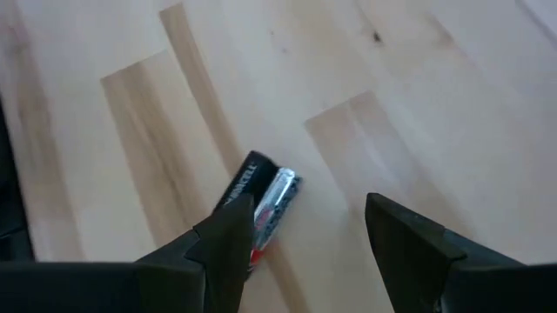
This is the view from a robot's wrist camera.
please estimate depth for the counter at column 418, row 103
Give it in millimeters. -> Around 145mm.
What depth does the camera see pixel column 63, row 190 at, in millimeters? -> I'd say 148mm.
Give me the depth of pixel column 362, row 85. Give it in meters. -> Maybe 0.150m.
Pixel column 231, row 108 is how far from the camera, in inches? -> Approximately 6.0in.
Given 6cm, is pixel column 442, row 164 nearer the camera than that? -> No.
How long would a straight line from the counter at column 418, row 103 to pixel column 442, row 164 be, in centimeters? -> Roughly 3.3cm.
